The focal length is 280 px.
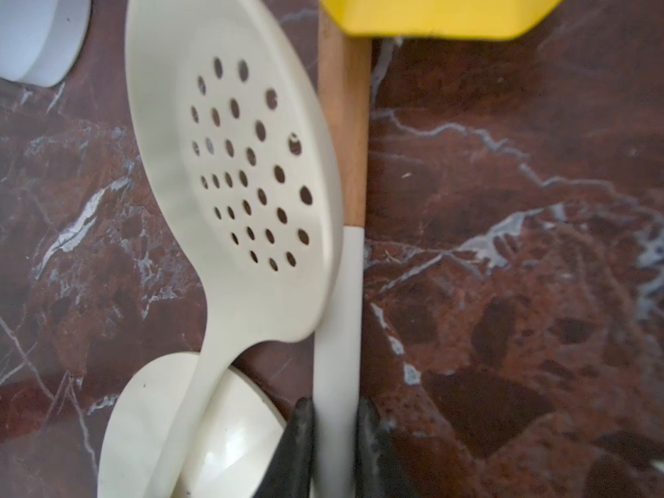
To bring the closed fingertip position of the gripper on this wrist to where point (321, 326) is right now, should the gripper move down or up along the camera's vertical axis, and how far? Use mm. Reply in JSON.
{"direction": "up", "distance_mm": 28}

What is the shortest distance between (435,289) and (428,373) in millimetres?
25

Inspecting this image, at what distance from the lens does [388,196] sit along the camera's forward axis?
0.100m

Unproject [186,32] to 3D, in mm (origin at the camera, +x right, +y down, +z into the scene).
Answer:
(-41, -57, 80)

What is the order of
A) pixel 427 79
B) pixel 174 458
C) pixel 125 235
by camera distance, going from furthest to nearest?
pixel 125 235 → pixel 174 458 → pixel 427 79

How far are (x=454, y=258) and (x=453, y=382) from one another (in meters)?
0.036

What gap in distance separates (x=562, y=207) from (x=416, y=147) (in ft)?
0.149

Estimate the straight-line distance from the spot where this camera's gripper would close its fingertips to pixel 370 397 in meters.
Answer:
0.013

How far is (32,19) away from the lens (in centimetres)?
17.9

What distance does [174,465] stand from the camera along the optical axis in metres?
0.121

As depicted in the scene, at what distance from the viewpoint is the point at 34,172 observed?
0.225 m

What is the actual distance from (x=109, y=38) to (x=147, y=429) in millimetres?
230

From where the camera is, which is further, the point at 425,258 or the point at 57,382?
the point at 57,382

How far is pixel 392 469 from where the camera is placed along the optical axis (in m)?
0.064

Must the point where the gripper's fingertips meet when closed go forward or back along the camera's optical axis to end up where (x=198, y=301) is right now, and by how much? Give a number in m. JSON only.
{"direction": "forward", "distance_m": 0.041}

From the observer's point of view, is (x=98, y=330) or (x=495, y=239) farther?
(x=98, y=330)

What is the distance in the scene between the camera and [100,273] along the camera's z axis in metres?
0.174

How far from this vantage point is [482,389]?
0.272ft

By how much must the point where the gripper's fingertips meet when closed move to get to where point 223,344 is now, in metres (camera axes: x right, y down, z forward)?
(-0.045, -0.015, 0.018)

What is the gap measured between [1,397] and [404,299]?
0.325 metres

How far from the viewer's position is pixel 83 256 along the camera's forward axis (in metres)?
0.184

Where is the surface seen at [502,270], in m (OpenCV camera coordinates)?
(0.051, 0.006, 0.083)

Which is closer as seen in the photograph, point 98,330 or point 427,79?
point 427,79

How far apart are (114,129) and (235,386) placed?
0.171 m

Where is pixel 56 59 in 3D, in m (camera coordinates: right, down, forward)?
(-0.197, -0.126, 0.201)

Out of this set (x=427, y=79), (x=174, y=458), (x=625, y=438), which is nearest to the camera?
(x=625, y=438)

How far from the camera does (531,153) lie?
8.2 cm
